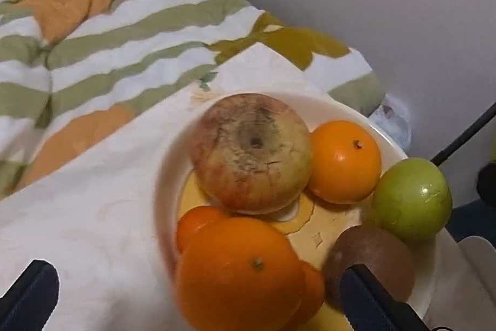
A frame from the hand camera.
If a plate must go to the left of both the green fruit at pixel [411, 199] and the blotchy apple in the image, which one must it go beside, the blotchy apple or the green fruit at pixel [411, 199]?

The blotchy apple

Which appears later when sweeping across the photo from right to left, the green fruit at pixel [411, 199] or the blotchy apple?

The blotchy apple

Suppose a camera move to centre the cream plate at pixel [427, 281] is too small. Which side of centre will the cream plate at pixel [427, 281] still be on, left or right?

Right

